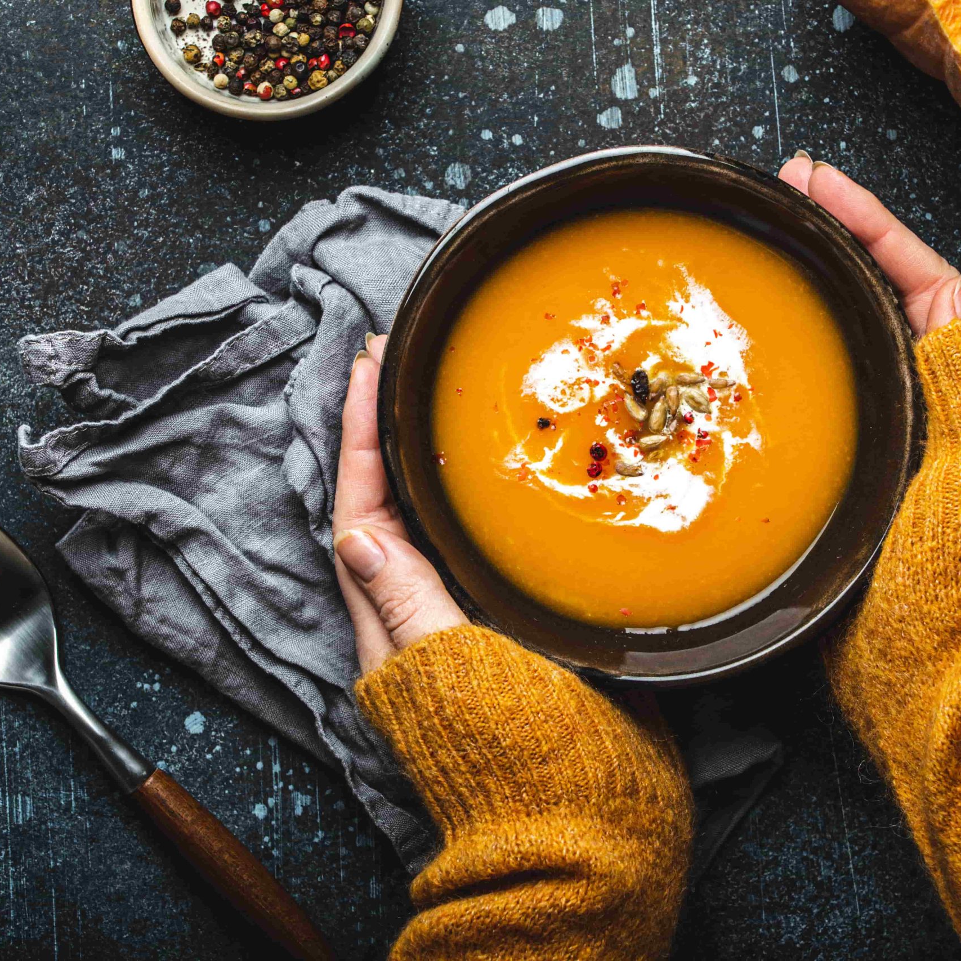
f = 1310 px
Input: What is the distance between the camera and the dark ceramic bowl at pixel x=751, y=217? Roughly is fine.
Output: About 40 cm
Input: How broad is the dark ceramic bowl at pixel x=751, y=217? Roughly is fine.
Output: About 16 cm
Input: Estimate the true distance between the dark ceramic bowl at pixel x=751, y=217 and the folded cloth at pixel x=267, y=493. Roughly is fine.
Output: About 19 cm
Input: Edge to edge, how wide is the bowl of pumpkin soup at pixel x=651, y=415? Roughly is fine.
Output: About 16 cm
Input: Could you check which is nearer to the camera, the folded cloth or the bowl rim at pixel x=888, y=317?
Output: The bowl rim
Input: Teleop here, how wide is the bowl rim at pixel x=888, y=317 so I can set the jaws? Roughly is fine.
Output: About 16 cm
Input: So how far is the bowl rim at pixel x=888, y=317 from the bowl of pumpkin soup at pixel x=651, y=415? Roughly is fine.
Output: About 8 cm
